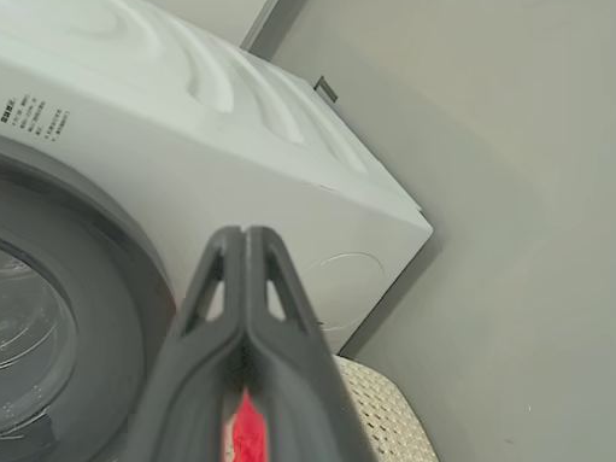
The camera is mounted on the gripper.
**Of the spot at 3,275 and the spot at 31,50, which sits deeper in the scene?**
The spot at 3,275

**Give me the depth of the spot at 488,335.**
59.8cm

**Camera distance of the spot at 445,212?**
70.5cm

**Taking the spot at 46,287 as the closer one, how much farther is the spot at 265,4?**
51.3cm

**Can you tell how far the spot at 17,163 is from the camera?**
41.9cm

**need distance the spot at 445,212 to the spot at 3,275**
48.2cm

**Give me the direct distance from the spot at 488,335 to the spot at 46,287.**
42.7cm

